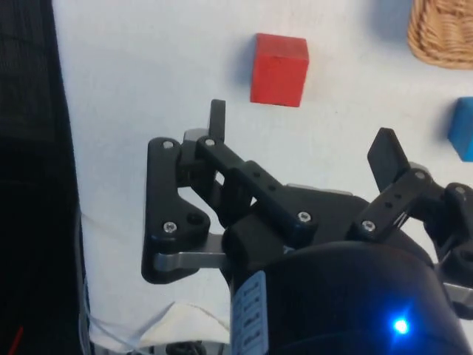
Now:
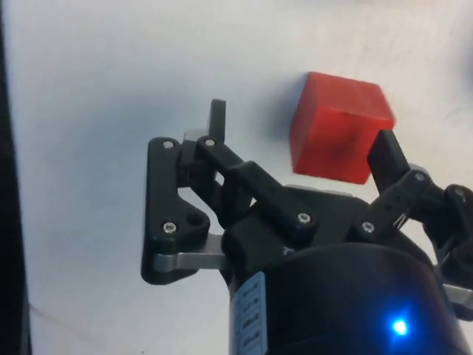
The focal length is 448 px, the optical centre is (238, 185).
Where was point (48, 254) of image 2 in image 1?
[90, 186]
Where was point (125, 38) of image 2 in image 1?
[130, 19]
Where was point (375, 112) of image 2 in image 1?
[297, 56]
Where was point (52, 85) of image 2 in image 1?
[85, 56]
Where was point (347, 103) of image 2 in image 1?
[278, 51]
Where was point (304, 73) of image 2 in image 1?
[253, 35]
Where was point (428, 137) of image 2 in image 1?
[349, 75]
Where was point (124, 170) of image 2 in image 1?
[138, 116]
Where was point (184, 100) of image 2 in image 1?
[174, 60]
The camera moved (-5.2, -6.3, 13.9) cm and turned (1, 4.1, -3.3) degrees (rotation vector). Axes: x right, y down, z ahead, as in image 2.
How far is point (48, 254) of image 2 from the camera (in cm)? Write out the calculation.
In image 1: (90, 186)
Lens distortion: small
Without the rotation = (90, 186) rotated by (-1, -4.1, 3.3) degrees = (53, 184)
Parallax in y = 184 − 254 = -70 px
Pixels from centre = 184 − 185 = -1 px
Depth = (focal length × move down − pixels from centre × move ahead) ÷ parallax = (448 × (-6.3) − (-1) × 13.9) ÷ (-70) = (-2822.4 − (-13.9)) ÷ (-70) = -2808.5 ÷ (-70) = 40.1 cm
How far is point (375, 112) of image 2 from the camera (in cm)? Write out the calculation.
In image 1: (297, 56)
Lens distortion: small
Without the rotation = (297, 56) rotated by (-1, -4.1, 3.3) degrees = (271, 68)
Parallax in x = 271 − 375 = -104 px
Pixels from centre = 271 − 238 = 33 px
Depth = (focal length × move right − pixels from centre × move ahead) ÷ parallax = (448 × (-5.2) − 33 × 13.9) ÷ (-104) = (-2329.6 − 458.7) ÷ (-104) = -2788.3 ÷ (-104) = 26.8 cm
